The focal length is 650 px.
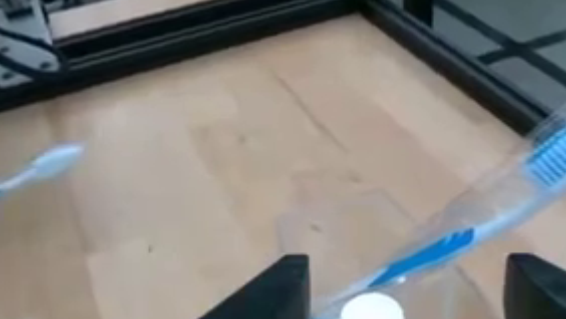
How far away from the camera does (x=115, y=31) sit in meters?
0.61

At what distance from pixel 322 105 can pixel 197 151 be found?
10.4cm

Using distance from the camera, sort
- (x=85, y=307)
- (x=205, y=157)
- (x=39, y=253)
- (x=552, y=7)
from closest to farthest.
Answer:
(x=85, y=307)
(x=39, y=253)
(x=205, y=157)
(x=552, y=7)

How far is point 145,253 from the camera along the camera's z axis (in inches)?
15.78

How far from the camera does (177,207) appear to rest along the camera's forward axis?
432 millimetres

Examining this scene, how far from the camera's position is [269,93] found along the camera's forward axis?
21.08 inches

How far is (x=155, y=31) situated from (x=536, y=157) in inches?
18.48

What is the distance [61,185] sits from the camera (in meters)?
0.47

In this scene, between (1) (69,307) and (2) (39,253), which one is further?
(2) (39,253)

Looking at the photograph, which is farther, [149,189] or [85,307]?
[149,189]

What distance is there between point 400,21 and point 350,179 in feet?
0.69

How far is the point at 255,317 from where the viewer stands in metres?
0.08

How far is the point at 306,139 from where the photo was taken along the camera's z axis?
475 mm

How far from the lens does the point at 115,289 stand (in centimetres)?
38.0

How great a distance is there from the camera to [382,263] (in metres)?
0.37

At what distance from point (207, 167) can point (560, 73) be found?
189.9cm

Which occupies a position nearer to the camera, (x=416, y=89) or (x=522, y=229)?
(x=522, y=229)

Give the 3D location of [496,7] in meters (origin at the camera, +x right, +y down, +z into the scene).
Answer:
(0.856, -0.609, 2.520)

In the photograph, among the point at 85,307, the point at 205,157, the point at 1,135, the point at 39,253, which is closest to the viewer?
the point at 85,307

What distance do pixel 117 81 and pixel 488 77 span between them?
0.32 meters

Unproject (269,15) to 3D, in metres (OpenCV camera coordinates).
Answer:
(-0.011, -0.136, 0.615)

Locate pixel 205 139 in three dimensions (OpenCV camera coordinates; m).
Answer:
(-0.056, -0.015, 0.492)

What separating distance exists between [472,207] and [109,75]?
0.41m
